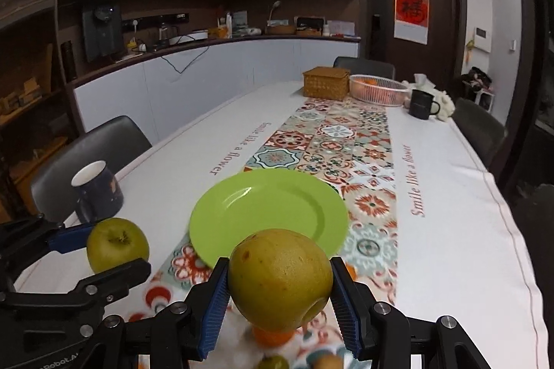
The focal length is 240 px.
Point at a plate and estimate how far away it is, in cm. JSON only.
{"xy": [245, 203], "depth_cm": 36.3}
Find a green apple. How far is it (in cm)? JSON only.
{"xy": [114, 242], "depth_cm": 12.2}
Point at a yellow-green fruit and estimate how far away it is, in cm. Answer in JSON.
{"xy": [279, 276], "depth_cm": 8.4}
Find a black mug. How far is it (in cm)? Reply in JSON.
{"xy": [97, 188], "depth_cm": 30.9}
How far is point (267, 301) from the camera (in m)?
0.08
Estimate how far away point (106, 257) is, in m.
0.11
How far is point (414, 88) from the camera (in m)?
0.77
